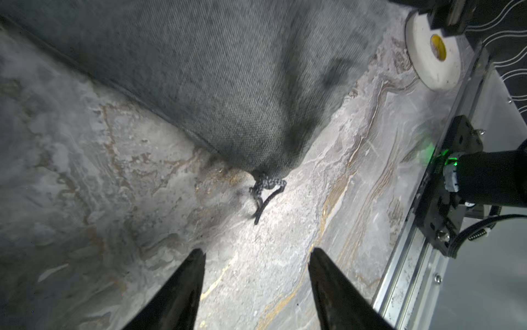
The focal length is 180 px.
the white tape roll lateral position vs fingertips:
Right 267 mm
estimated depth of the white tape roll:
283 mm
